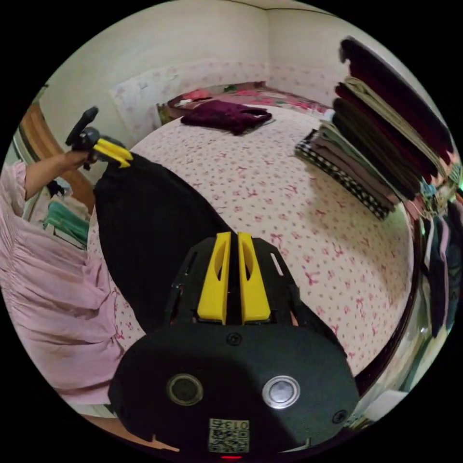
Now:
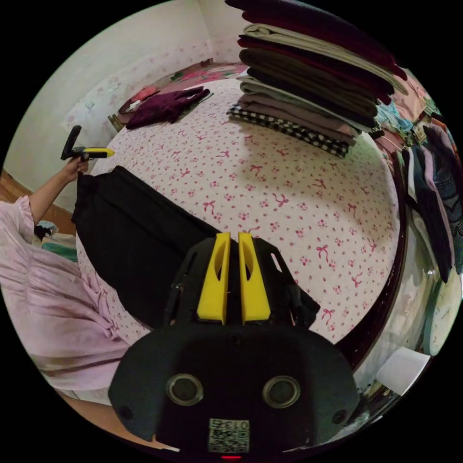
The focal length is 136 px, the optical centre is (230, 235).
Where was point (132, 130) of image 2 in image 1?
[186, 126]
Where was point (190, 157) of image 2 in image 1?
[258, 179]
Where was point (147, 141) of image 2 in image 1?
[206, 143]
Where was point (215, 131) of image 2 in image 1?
[282, 161]
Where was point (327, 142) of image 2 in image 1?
[374, 205]
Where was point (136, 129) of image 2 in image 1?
[191, 127]
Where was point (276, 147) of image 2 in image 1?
[336, 197]
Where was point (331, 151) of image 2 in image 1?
[375, 213]
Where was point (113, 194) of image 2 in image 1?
[156, 184]
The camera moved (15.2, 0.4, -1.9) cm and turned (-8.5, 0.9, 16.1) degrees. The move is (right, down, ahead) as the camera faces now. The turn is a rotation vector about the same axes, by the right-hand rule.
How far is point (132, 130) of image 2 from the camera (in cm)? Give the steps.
Match in image 1: (186, 126)
Lens distortion: too large to triangulate
Depth by eye ≈ 56.8 cm
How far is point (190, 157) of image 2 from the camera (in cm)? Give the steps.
Match in image 1: (258, 179)
Lens distortion: too large to triangulate
Depth by eye ≈ 39.7 cm
